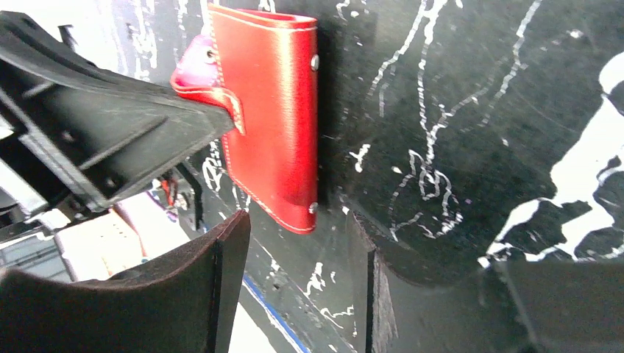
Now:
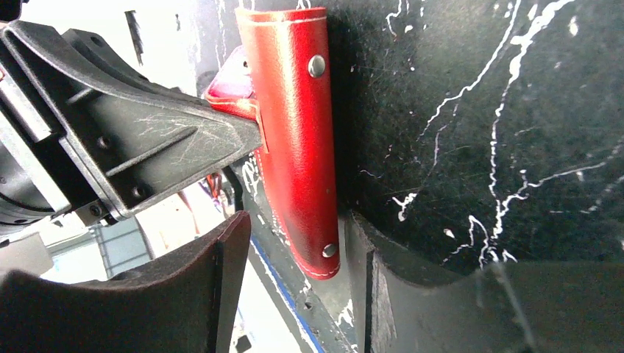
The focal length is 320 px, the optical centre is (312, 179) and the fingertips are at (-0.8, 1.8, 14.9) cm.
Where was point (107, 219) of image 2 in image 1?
[85, 212]
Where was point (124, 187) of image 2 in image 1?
[97, 178]
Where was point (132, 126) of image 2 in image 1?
[96, 118]
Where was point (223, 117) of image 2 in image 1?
[193, 105]
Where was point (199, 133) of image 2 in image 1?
[170, 121]
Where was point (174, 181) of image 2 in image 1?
[148, 168]
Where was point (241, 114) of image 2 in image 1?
[211, 102]
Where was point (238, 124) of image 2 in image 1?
[208, 111]
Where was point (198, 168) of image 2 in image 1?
[172, 154]
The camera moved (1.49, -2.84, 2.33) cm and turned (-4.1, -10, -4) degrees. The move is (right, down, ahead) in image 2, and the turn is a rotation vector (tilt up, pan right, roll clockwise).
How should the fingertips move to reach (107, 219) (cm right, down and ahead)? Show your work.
Match in image 1: (85, 212)
Lens distortion: small
Corrected for the turn = (85, 212) rotated by (4.1, 10, 4) degrees = (160, 174)
Shift in x = 160 - 107 = 53 px
Pixels from centre = 160 - 312 = -152 px
Depth = (focal length * move right - pixels from centre * move ahead) / shift = (320 * 1.49 - (-152) * 2.33) / 53 = (476.8 - (-354.16)) / 53 = 830.96 / 53 = 15.7 cm
Right of the camera = (x - centre x) * depth / focal length = (107 - 312) * 15.7 / 320 = -10.1 cm
Down from the camera = (y - centre y) * depth / focal length = (219 - 179) * 15.7 / 320 = 2.0 cm
From the fingertips = (right, down, depth) - fingertips = (-10.1, 2.0, 15.7) - (-0.8, 1.8, 14.9) = (-9.3, 0.2, 0.8) cm
Would closing now pinch that exact spot? no
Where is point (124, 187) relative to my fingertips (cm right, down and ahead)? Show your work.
Match in image 1: (97, 178)
Lens distortion: small
Corrected for the turn = (97, 178) rotated by (4.1, 10, 4) degrees = (171, 144)
Shift in x = 171 - 124 = 47 px
Pixels from centre = 171 - 312 = -141 px
Depth = (focal length * move right - pixels from centre * move ahead) / shift = (320 * 1.49 - (-141) * 2.33) / 47 = (476.8 - (-328.53)) / 47 = 805.33 / 47 = 17.1 cm
Right of the camera = (x - centre x) * depth / focal length = (124 - 312) * 17.1 / 320 = -10.0 cm
Down from the camera = (y - centre y) * depth / focal length = (187 - 179) * 17.1 / 320 = 0.4 cm
From the fingertips = (right, down, depth) - fingertips = (-10.0, 0.4, 17.1) - (-0.8, 1.8, 14.9) = (-9.2, -1.4, 2.2) cm
Would closing now pinch that exact spot? no
